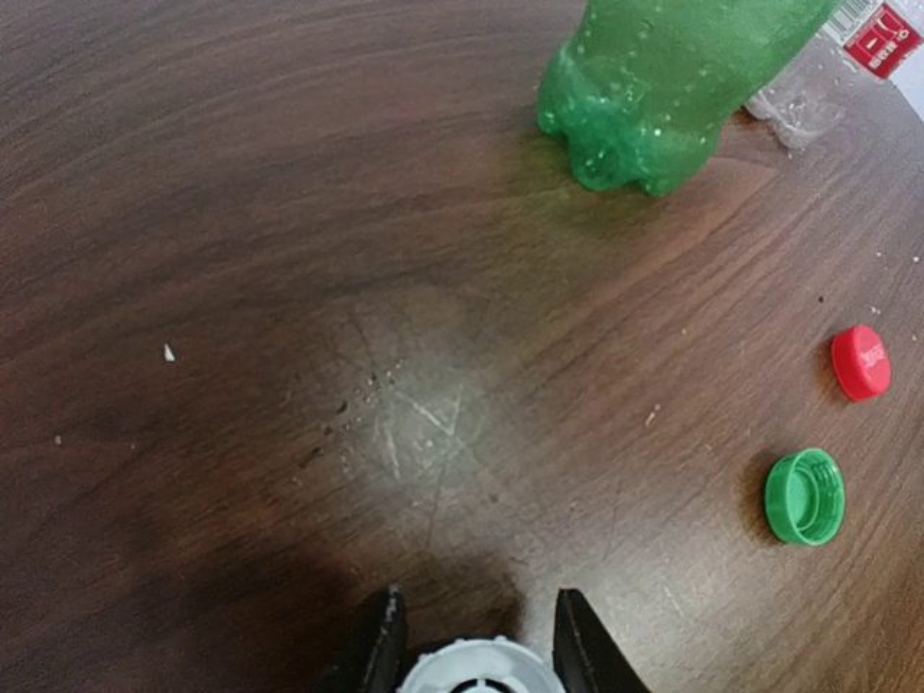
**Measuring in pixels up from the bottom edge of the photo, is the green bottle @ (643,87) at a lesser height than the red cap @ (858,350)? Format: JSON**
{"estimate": "no"}

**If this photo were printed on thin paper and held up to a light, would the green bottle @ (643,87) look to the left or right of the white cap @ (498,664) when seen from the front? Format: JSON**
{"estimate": "right"}

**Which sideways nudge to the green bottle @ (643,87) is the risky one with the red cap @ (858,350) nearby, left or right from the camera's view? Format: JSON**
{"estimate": "right"}

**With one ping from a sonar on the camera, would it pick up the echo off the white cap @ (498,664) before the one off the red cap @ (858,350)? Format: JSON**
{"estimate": "yes"}

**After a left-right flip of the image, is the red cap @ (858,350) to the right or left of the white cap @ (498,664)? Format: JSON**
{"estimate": "left"}

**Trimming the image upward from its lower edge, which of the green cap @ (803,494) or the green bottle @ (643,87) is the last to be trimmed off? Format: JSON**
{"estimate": "the green bottle"}

